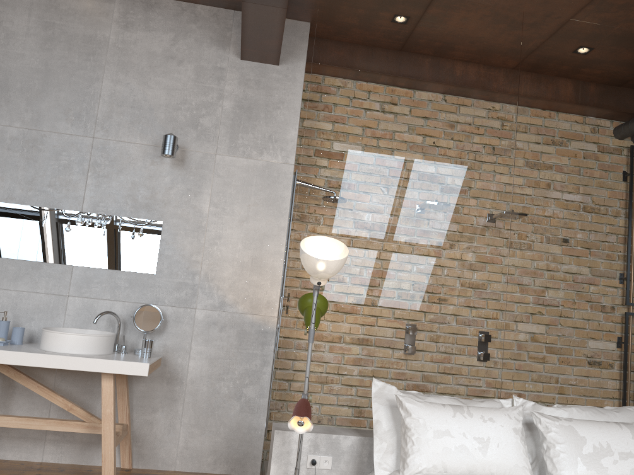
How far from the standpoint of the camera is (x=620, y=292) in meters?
3.70

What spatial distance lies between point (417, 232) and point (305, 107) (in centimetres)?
169

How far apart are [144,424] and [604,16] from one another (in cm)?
420

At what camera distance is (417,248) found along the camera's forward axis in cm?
356

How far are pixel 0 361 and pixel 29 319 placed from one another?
0.61 metres

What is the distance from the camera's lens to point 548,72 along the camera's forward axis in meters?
3.82

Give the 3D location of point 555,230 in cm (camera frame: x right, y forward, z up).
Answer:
(158, 369, 4)

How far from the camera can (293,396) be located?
3.35 metres

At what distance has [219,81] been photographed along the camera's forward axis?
164 inches

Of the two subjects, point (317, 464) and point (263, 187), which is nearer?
point (317, 464)

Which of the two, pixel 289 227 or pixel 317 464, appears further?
pixel 289 227

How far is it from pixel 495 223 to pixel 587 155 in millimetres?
826

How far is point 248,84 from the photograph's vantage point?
419 centimetres

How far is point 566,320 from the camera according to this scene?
11.9 ft

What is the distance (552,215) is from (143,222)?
280cm

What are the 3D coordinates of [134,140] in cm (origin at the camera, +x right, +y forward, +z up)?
(-131, 403, 70)

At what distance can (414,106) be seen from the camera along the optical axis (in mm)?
3666

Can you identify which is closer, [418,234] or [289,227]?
[418,234]

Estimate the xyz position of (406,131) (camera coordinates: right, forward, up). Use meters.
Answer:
(0.58, 3.64, 0.69)

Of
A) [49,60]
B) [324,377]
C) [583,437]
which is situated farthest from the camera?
[49,60]

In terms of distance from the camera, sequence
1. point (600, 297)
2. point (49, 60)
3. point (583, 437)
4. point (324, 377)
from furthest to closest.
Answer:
point (49, 60), point (600, 297), point (324, 377), point (583, 437)

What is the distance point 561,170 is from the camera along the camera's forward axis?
148 inches

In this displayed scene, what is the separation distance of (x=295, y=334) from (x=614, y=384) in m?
2.11
